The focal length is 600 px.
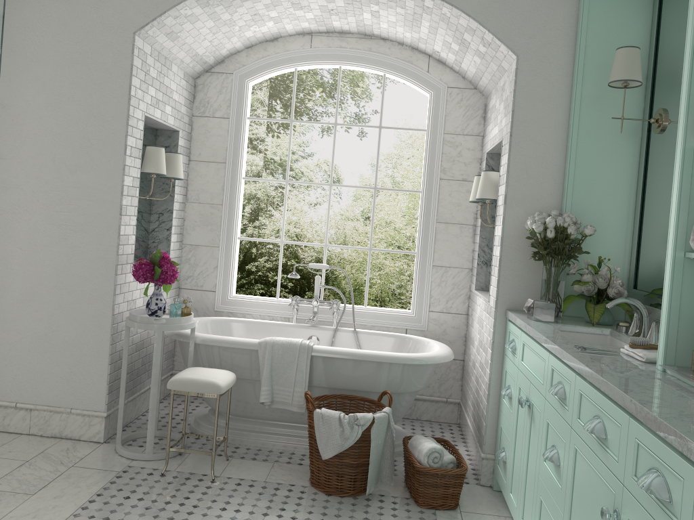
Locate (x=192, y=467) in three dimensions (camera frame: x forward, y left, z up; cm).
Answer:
(376, 96, -146)

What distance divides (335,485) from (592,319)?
175 centimetres

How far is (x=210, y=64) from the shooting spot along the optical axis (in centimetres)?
511

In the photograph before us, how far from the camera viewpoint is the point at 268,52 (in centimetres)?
514

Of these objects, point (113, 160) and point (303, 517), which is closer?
point (303, 517)

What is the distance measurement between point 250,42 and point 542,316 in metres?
3.29

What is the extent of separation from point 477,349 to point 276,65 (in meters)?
2.86

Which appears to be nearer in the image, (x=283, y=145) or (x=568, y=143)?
(x=568, y=143)

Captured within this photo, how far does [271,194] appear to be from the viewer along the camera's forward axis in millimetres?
10310

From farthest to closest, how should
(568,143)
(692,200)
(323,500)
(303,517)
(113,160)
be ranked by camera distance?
(113,160) → (568,143) → (323,500) → (303,517) → (692,200)

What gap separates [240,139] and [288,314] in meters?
1.56

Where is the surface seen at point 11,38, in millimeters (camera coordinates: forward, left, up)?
(4048, 2259, 1321)

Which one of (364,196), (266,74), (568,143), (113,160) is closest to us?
(568,143)

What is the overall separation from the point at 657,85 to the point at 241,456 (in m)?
3.49

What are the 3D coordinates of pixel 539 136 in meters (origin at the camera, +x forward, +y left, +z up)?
(3.79, -1.22, 0.62)

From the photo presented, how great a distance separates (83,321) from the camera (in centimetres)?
403

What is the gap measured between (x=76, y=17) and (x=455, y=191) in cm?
310

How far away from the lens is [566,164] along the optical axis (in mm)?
3760

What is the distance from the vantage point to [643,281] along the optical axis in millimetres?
3512

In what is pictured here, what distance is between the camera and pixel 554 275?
351cm

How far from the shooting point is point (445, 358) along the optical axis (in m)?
4.14

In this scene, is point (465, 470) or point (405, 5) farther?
point (405, 5)

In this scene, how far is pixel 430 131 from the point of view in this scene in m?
5.04
